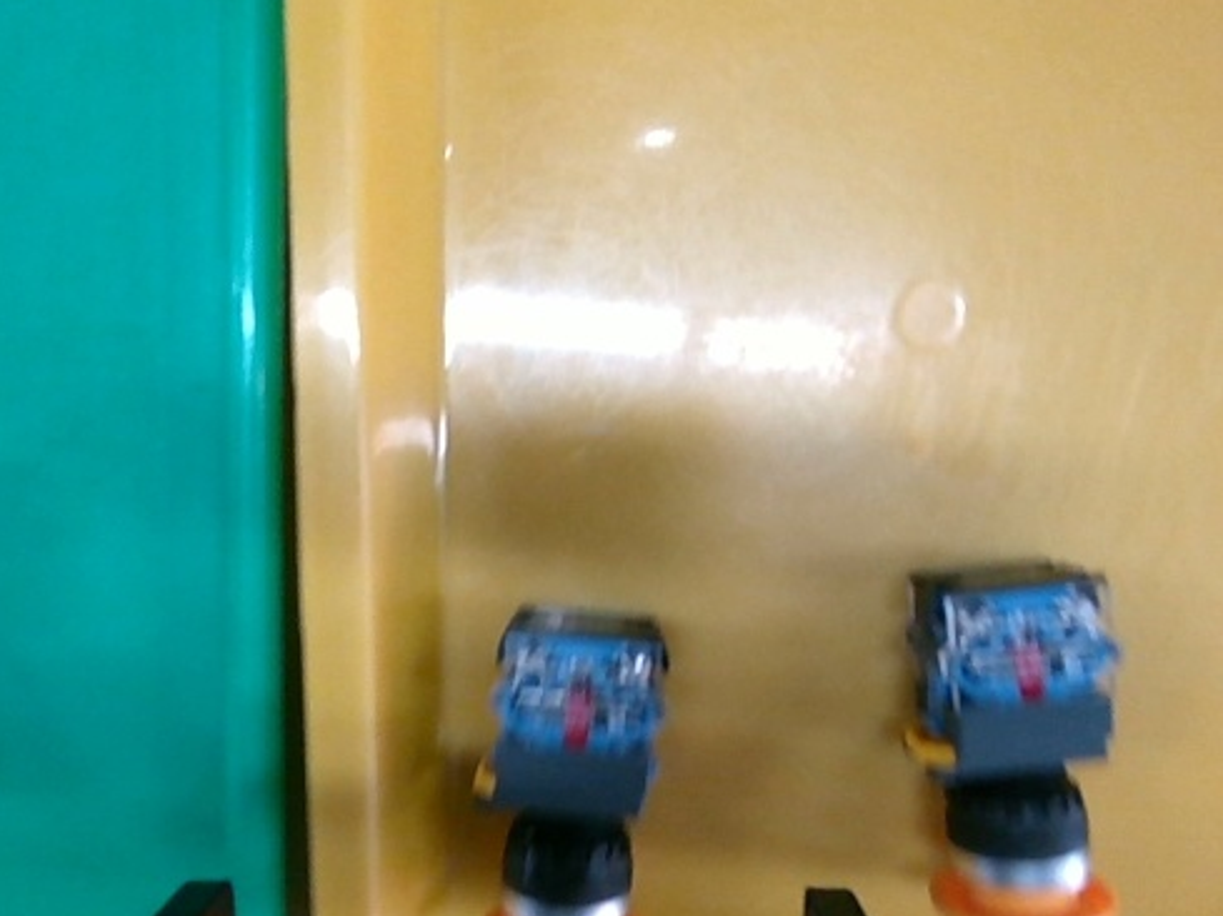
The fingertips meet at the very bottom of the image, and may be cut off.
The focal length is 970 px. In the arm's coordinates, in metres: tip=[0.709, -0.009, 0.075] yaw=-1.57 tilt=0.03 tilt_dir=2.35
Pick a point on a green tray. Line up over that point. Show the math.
Green tray: pixel (38, 143)
Where the gripper would land: (543, 811)
Offset right in the image ≈ -0.111 m
Offset up in the image ≈ 0.145 m
Image right, in the arm's axes = (cos(yaw), sin(yaw)) = (cos(-1.57), sin(-1.57)) = (0.001, -1.000)
Image up, in the arm's axes = (-sin(yaw), cos(yaw)) = (1.000, 0.001)
Move = offset right × image right + offset up × image up = -0.111 × (0.001, -1.000) + 0.145 × (1.000, 0.001) = (0.145, 0.111) m
Goal = tip + move = (0.709, -0.009) + (0.145, 0.111) = (0.854, 0.102) m
Length of the move = √(0.145² + 0.111²) = 0.183 m
Lined up already (within 0.02 m)? 0.183 ≥ 0.02, so no
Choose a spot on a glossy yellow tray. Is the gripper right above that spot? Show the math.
Glossy yellow tray: pixel (739, 291)
Where the gripper would land: (543, 811)
Offset right in the image ≈ 0.044 m
Offset up in the image ≈ 0.111 m
Image right, in the arm's axes = (cos(yaw), sin(yaw)) = (cos(-1.57), sin(-1.57)) = (0.001, -1.000)
Image up, in the arm's axes = (-sin(yaw), cos(yaw)) = (1.000, 0.001)
Move = offset right × image right + offset up × image up = 0.044 × (0.001, -1.000) + 0.111 × (1.000, 0.001) = (0.111, -0.044) m
Goal = tip + move = (0.709, -0.009) + (0.111, -0.044) = (0.820, -0.053) m
Length of the move = √(0.111² + (-0.044)²) = 0.119 m
Lined up (within 0.02 m)? 0.119 ≥ 0.02, so no
